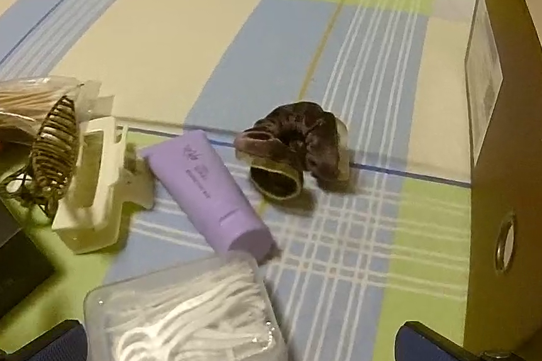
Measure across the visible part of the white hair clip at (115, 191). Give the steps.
Physical span ≈ 4.9 cm
Endpoints: (72, 178), (152, 203)
Apparent span = √((152 − 72)² + (203 − 178)²) = 84 px
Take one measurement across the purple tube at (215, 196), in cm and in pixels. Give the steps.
Physical span ≈ 3.2 cm
Endpoints: (187, 217), (236, 182)
Apparent span = √((236 − 187)² + (217 − 182)²) = 60 px
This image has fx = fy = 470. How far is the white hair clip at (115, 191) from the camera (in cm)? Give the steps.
Depth = focal length × physical span ÷ apparent span = 470 × 4.9 ÷ 84 = 27.4 cm
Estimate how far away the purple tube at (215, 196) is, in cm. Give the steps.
Depth = focal length × physical span ÷ apparent span = 470 × 3.2 ÷ 60 = 25.1 cm
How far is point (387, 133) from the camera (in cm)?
28.1
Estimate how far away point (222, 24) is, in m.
0.368
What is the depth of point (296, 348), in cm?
21.4
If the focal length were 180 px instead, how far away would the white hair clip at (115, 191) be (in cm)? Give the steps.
Depth = focal length × physical span ÷ apparent span = 180 × 4.9 ÷ 84 = 10.5 cm
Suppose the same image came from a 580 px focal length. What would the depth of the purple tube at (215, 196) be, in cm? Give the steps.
Depth = focal length × physical span ÷ apparent span = 580 × 3.2 ÷ 60 = 30.9 cm
